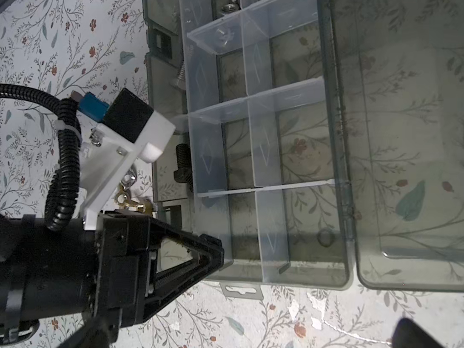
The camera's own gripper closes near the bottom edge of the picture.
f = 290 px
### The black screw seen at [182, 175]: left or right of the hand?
left

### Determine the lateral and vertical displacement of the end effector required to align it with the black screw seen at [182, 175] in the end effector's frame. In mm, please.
left 74, down 60

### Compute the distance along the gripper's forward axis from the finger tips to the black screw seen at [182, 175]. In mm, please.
220

